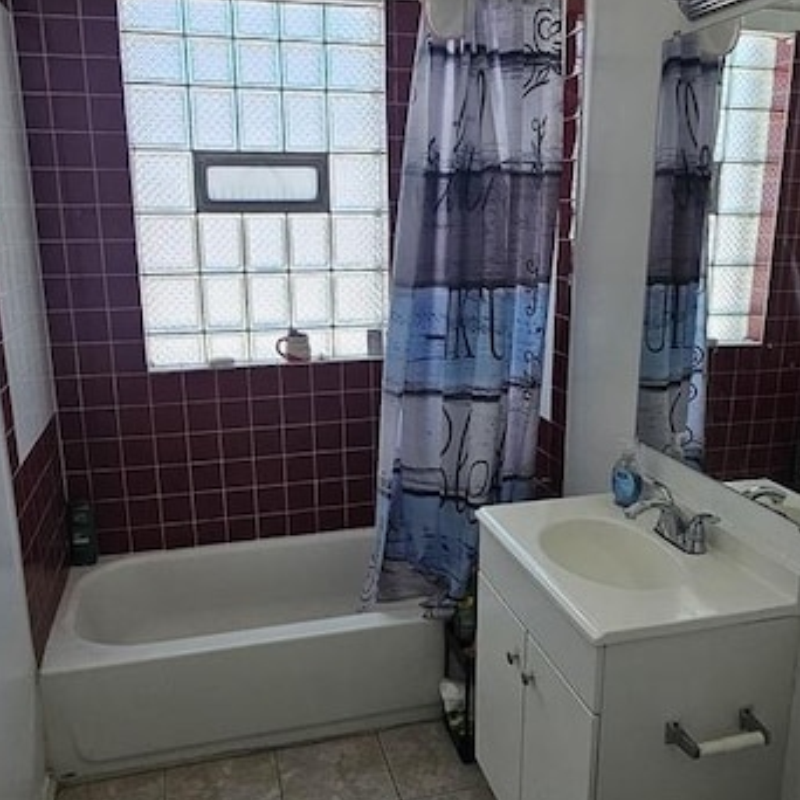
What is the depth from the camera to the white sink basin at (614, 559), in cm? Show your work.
Opposite edges: (538, 538), (674, 570)
Physical span across the view ≈ 32.7 cm
Apparent span = √((674 − 538)² + (570 − 538)²) = 140 px
Focal length ≈ 810 px
Depth = focal length × physical span ÷ apparent span = 810 × 32.7 ÷ 140 = 189.2 cm
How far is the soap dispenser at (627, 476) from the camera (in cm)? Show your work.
Opposite edges: (621, 452), (632, 508)
Physical span across the view ≈ 14.0 cm
Apparent span = √((632 − 621)² + (508 − 452)²) = 57 px
Depth = focal length × physical span ÷ apparent span = 810 × 14.0 ÷ 57 = 198.9 cm
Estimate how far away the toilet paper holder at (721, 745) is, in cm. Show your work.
Opposite edges: (665, 745), (767, 727)
Physical span across the view ≈ 18.8 cm
Apparent span = √((767 − 665)² + (745 − 727)²) = 104 px
Depth = focal length × physical span ÷ apparent span = 810 × 18.8 ÷ 104 = 146.4 cm
